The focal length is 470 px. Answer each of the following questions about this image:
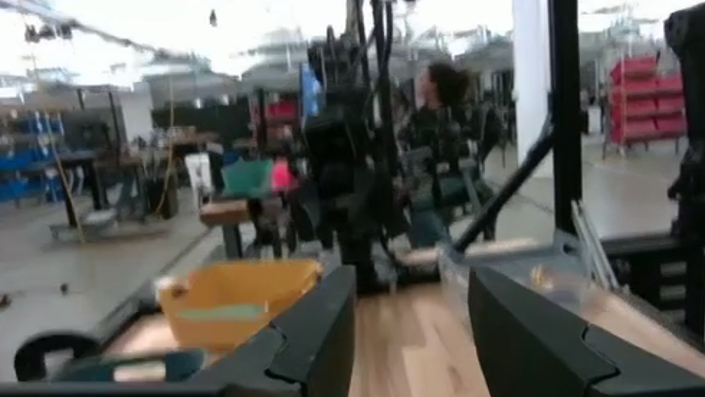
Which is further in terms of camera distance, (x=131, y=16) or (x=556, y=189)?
(x=131, y=16)

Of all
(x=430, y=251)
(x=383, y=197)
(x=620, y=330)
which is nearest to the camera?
(x=383, y=197)

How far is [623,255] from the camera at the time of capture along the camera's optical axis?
2.533 feet

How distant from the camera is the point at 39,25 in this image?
4908 millimetres

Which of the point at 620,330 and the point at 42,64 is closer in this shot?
the point at 620,330

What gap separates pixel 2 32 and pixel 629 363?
6112 millimetres

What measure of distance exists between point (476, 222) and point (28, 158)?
572.1 centimetres

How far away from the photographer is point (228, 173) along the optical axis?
6.791ft

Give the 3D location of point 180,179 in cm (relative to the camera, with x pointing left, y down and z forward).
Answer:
(192.5, -21.6, 534.3)

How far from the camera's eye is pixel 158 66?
506.9cm

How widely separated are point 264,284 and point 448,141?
1413mm

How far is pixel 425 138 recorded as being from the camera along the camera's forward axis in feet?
6.751

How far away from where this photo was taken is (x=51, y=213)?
17.953 feet

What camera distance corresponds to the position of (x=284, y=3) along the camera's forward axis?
490.5 centimetres

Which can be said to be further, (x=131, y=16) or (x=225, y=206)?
(x=131, y=16)

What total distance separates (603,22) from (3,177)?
652.8 cm

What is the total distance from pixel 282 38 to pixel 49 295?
3193 mm

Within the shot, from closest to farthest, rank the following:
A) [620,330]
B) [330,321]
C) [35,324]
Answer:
[330,321], [620,330], [35,324]

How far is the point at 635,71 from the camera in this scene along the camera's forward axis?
500.6cm

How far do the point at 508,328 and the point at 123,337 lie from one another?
74.8 cm

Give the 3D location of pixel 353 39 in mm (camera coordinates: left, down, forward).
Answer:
(-2, -237, 699)

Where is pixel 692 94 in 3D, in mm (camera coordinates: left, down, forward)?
(-557, -171, 732)

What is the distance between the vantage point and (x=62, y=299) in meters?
3.416
